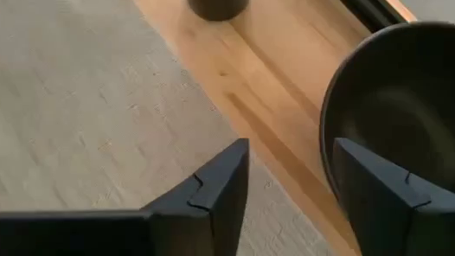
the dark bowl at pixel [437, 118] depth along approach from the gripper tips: 10 cm
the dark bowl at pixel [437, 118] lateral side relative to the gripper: right
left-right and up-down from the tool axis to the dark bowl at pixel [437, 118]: right by 12 cm, down by 3 cm
